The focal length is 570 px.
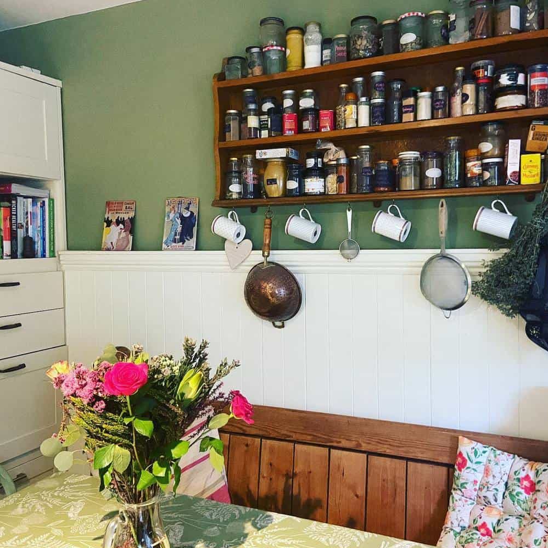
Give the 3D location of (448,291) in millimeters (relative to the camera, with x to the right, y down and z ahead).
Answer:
(573, 57, 1866)

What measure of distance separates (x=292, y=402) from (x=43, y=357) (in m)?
1.15

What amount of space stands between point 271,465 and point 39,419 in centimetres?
111

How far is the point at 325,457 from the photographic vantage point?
2036 mm

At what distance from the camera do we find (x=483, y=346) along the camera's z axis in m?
1.91

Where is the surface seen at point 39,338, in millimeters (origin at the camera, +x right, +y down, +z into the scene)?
(-1037, 285, 2511)

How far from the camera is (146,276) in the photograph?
8.05 feet

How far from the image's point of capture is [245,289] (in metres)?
2.17

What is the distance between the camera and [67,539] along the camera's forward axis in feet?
4.41

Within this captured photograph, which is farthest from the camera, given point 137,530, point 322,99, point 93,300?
point 93,300

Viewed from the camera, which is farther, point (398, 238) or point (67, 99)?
point (67, 99)

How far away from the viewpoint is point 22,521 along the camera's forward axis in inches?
56.7

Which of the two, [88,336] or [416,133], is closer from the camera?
[416,133]

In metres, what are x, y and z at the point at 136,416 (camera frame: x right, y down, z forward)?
(-0.27, 0.28, 1.10)

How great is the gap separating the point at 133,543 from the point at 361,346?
3.78 ft

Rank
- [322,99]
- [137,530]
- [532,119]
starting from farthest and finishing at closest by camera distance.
[322,99]
[532,119]
[137,530]

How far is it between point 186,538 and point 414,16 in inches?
66.6

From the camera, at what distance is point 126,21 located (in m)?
2.48

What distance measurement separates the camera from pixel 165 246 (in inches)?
95.0

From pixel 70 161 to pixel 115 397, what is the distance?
1821mm

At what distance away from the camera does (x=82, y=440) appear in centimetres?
252

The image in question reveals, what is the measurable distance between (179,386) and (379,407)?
3.61 ft

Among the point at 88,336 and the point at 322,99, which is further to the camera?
the point at 88,336
